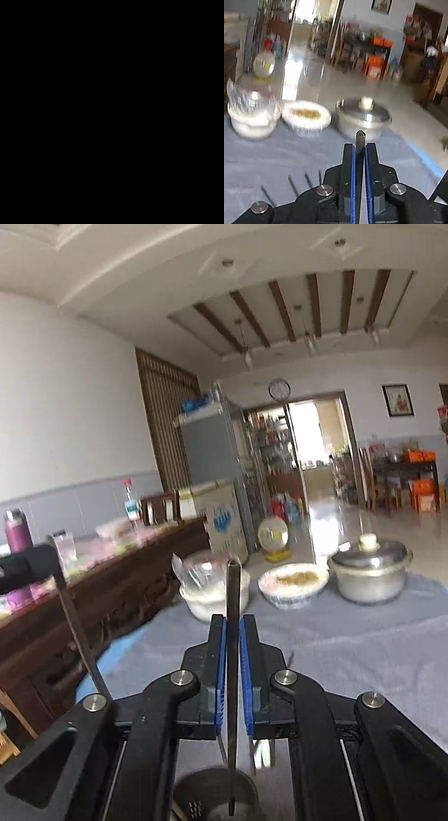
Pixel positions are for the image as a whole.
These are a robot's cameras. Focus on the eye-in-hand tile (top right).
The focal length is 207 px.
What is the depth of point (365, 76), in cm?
456.8
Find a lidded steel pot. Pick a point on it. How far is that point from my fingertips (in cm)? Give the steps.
Where the fingertips would meet: at (355, 150), depth ≈ 13.1 cm
Lidded steel pot: at (363, 116), depth ≈ 72.8 cm
Forward = object depth - fingertip depth = 72.8 - 13.1 = 59.7 cm
Right of the fingertips ≈ 2.5 cm
Down from the fingertips ≈ 3.6 cm
Distance = √(forward² + right² + down²) = √(59.7² + 2.5² + 3.6²) = 59.9 cm
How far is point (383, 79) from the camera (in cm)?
467.9
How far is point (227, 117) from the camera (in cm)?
65.2
